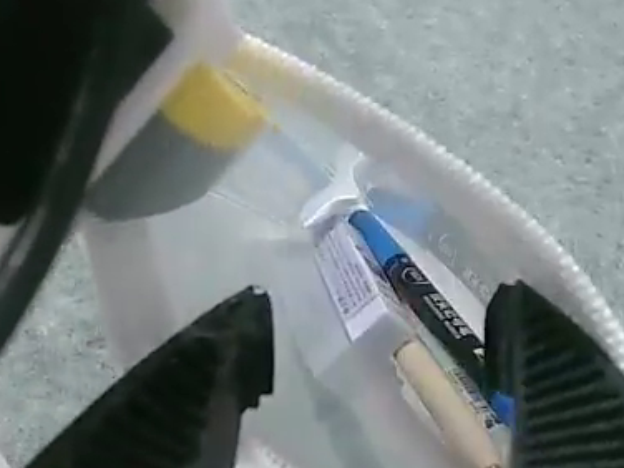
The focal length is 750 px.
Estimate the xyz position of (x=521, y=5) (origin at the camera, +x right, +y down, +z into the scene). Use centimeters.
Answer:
(12.8, -14.0, 45.4)

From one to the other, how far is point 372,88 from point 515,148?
3.23 inches

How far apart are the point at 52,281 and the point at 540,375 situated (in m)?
0.260

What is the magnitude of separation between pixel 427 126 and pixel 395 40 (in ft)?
0.212

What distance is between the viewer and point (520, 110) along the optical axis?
1.336ft

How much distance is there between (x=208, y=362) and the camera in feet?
0.368

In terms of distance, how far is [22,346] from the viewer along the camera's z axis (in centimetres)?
30.8

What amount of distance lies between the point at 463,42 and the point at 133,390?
369 mm

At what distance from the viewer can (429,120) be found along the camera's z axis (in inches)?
15.60

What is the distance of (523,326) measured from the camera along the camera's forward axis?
11.9cm

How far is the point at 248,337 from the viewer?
11.9 centimetres

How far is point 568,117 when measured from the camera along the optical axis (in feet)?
1.338

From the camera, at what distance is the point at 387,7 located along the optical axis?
440 millimetres

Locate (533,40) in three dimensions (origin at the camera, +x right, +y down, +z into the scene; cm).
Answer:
(13.1, -11.4, 43.8)

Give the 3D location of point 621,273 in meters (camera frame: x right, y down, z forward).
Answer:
(0.147, 0.019, 0.357)

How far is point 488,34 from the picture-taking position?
1.433 feet
